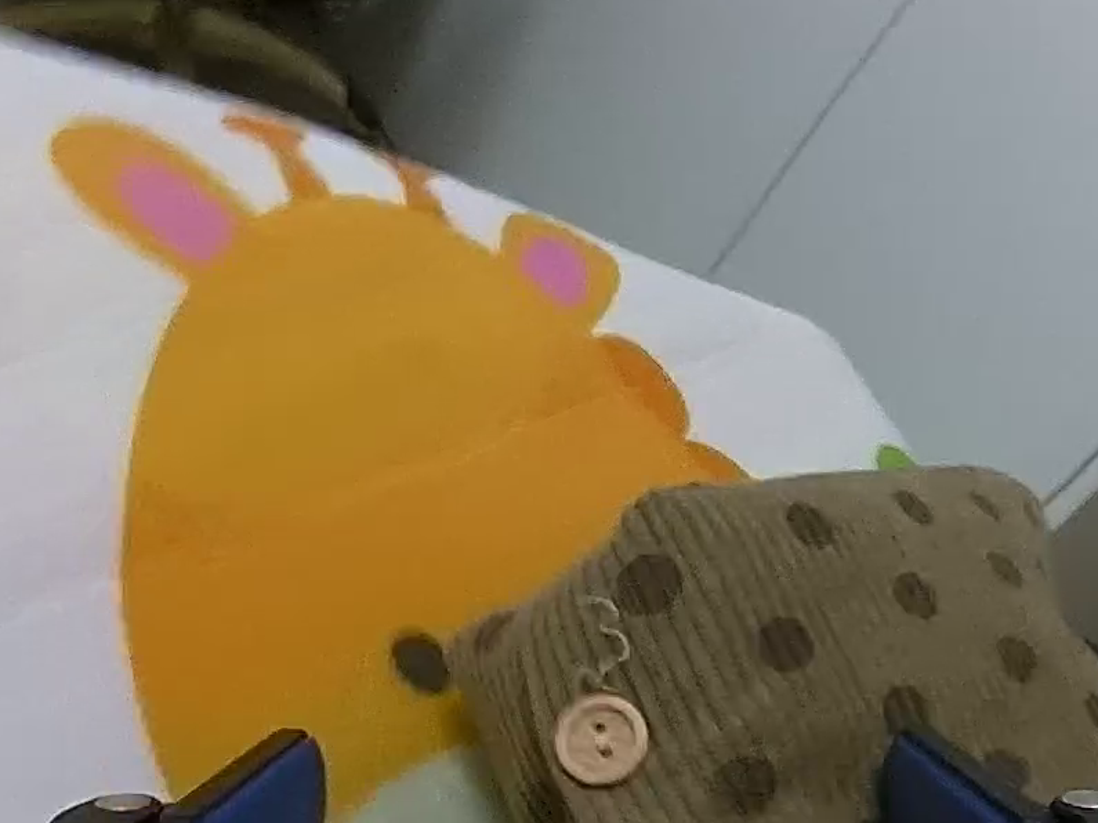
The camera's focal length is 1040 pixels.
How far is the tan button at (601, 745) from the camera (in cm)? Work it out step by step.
Real span ≈ 1.4 cm
Edges: (601, 693), (601, 786)
Span in the image = 786 - 693 = 93 px
Depth = focal length · real span / span in the image = 1040 · 1.4 / 93 = 15.7 cm
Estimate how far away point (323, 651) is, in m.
0.20
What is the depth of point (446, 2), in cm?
134.8
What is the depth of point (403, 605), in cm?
22.0
